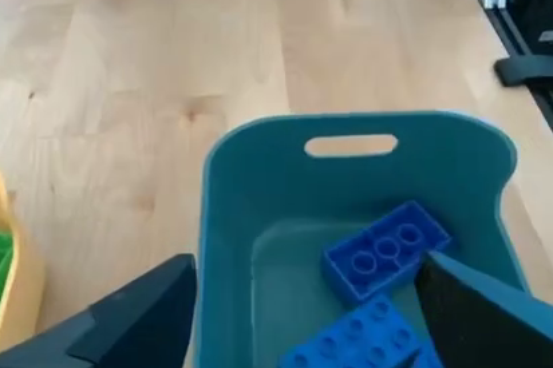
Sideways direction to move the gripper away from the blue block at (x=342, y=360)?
left

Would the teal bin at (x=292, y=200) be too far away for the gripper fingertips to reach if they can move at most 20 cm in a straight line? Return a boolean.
false

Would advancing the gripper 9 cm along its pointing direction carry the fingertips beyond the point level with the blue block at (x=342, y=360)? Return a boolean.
true

